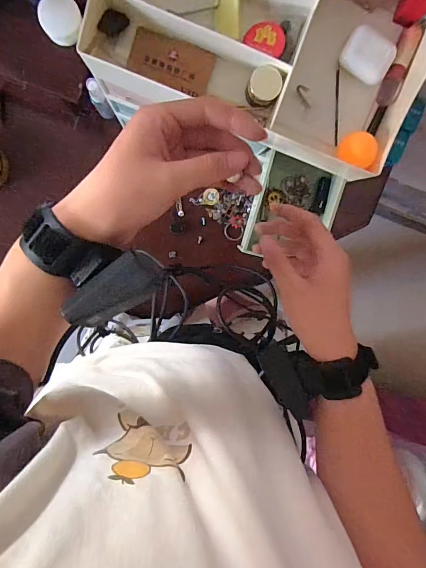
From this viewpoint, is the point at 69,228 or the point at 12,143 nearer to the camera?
the point at 69,228

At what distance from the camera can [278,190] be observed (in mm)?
468

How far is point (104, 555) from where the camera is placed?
169mm

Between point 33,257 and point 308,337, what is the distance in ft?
0.764

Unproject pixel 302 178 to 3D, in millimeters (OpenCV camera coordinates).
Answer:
(113, -134, 466)

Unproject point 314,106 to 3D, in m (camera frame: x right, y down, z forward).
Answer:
(0.109, -0.191, 0.396)

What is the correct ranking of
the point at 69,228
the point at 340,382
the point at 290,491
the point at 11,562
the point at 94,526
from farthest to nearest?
the point at 340,382, the point at 290,491, the point at 69,228, the point at 94,526, the point at 11,562

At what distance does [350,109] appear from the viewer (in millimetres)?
402

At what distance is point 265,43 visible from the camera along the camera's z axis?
1.231 feet

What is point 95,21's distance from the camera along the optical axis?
0.345m

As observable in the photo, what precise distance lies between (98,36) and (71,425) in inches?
14.57

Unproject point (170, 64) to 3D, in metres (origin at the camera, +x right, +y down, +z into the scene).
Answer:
(-0.044, -0.227, 0.378)

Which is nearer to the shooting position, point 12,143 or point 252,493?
point 252,493

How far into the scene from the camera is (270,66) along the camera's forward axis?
363 millimetres

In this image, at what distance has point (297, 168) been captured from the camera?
46.3 centimetres

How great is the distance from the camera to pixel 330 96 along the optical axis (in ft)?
1.301

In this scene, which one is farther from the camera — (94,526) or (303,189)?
(303,189)

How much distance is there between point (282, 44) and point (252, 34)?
0.113 ft

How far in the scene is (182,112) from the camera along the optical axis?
0.805ft

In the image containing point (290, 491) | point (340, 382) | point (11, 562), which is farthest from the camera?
point (340, 382)

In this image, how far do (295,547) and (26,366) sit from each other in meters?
0.232

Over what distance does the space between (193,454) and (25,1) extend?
0.612 metres

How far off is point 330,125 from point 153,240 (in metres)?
0.356
